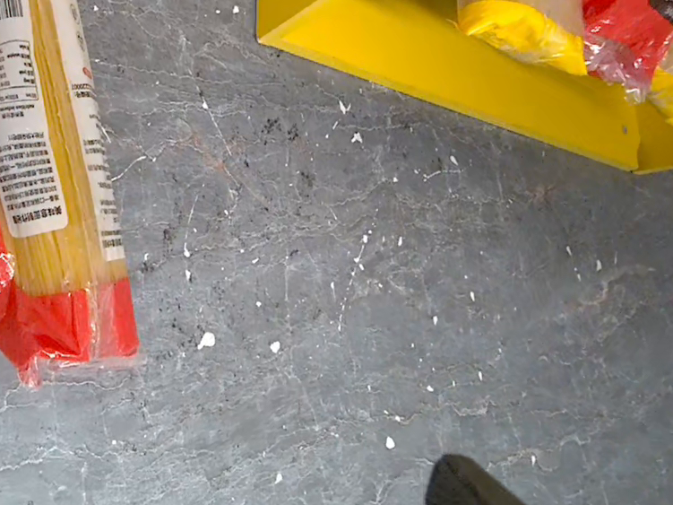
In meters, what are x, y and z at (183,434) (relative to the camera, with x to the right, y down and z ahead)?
(-0.089, 0.098, 0.356)

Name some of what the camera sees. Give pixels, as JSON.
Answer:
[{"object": "red-and-clear bag", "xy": [31, 92]}]

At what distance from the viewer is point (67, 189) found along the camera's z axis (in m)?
0.28

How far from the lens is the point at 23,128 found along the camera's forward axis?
0.27 m

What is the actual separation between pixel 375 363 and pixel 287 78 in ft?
0.65

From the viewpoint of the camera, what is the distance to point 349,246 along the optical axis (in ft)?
1.53

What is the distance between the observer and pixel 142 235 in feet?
1.14

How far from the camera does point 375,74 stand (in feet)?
1.64

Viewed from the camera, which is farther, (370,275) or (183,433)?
(370,275)

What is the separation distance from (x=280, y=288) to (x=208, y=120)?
0.12 metres

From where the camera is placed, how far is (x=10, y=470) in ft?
0.93

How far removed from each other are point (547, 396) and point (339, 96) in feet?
0.97

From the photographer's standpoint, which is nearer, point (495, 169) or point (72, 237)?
point (72, 237)

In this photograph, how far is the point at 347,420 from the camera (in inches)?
17.55

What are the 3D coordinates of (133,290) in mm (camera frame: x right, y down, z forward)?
(-117, 22, 340)

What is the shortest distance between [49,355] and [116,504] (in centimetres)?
10.1

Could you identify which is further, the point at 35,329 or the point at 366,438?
the point at 366,438

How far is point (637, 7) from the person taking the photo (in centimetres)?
37.0
